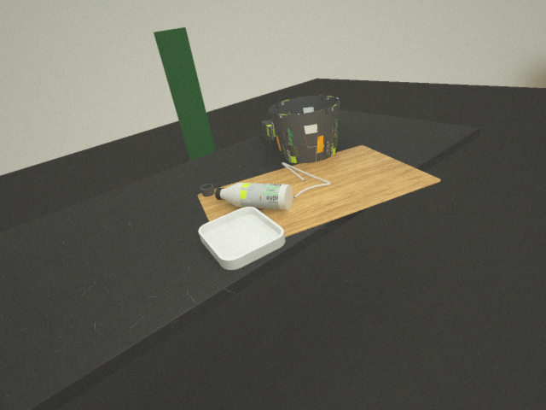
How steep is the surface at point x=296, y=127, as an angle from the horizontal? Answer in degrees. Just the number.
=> 86
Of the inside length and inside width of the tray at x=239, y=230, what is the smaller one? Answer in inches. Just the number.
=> 5.0
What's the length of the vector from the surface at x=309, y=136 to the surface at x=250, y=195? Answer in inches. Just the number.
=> 11.3
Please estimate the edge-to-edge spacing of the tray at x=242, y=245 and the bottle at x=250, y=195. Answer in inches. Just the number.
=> 0.5
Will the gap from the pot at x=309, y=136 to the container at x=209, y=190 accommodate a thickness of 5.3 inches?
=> Yes.
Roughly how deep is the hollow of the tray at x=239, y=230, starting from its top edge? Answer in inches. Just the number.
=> 0.7
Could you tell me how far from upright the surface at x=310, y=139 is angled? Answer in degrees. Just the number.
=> 6
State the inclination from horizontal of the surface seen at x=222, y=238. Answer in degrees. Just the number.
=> 0
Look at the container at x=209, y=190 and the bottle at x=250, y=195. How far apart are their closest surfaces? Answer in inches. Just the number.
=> 2.0
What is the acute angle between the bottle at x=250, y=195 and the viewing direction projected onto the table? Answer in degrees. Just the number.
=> 65
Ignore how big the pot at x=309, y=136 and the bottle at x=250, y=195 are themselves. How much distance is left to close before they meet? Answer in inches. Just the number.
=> 8.6
